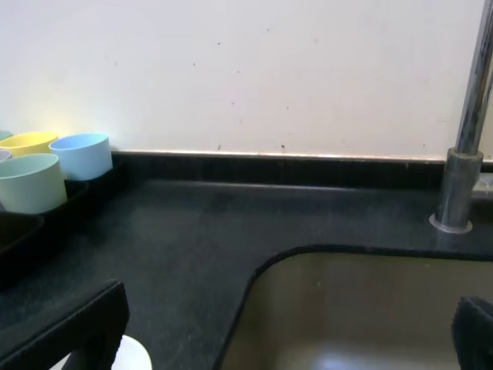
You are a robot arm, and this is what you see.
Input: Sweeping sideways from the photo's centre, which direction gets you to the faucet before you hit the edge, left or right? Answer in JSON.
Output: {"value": "right"}
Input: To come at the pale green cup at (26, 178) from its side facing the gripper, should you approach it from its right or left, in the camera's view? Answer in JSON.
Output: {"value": "right"}
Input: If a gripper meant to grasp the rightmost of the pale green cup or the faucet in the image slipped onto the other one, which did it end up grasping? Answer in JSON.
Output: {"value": "the pale green cup"}
